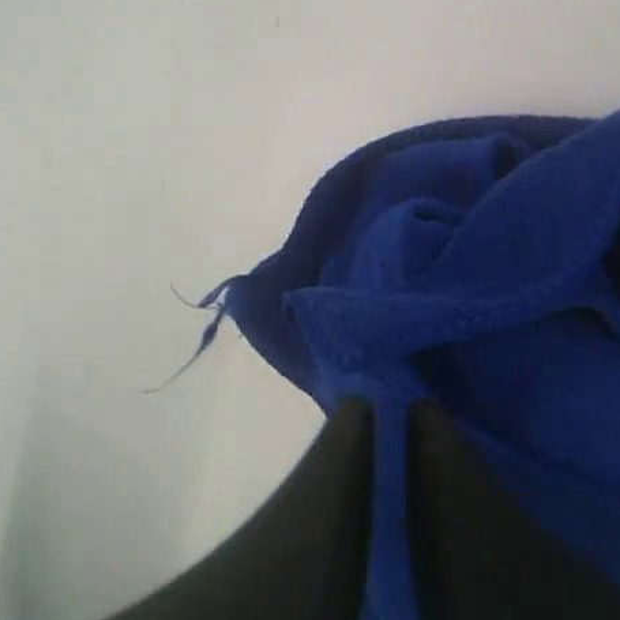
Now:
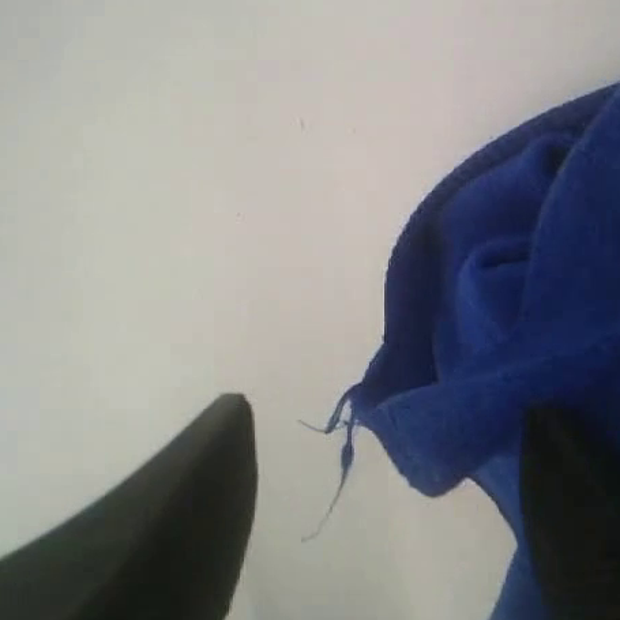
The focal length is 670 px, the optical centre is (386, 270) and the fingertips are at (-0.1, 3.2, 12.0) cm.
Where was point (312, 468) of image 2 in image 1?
[165, 336]
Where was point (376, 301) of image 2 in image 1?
[291, 209]
